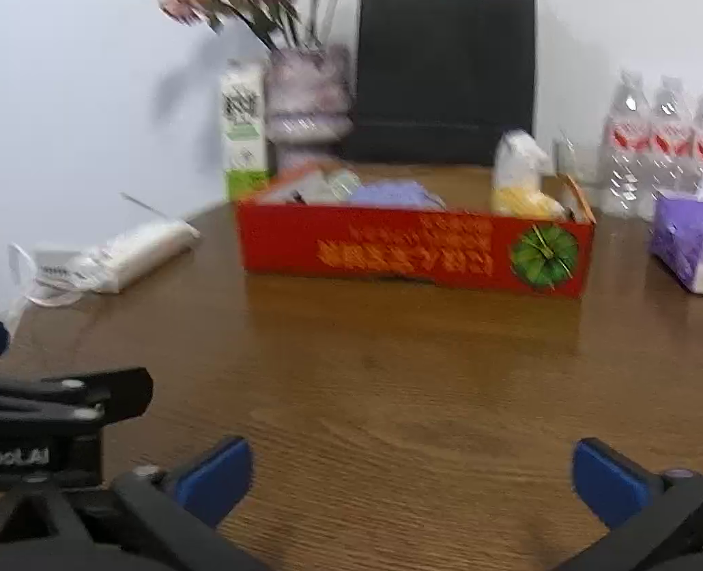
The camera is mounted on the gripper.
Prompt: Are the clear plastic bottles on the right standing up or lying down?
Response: Standing upright

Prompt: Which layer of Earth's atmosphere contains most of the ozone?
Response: The stratosphere

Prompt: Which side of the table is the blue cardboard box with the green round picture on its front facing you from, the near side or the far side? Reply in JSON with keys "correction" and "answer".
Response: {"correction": "The cardboard box is red, not blue.", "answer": "far side"}

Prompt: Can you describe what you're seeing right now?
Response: I see a brown wooden table with an open box of assorted items, a vase of flowers, a tall carton, and plastic bottles towards the back, with dark gripper parts with blue pads in the foreground.

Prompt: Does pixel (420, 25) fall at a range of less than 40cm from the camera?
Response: no

